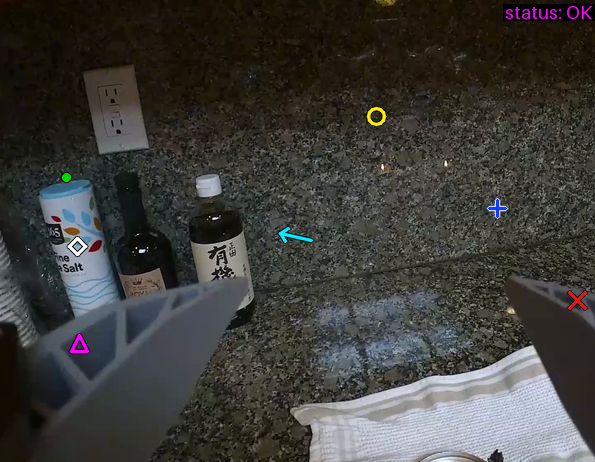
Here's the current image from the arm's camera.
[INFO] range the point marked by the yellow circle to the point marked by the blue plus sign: 263 mm
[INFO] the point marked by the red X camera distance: 77 mm
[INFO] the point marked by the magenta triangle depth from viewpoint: 79 mm
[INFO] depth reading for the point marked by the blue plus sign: 619 mm
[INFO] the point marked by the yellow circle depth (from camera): 555 mm
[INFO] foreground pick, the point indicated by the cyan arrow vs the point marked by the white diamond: the point marked by the white diamond
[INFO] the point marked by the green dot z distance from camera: 568 mm
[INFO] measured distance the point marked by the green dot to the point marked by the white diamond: 109 mm
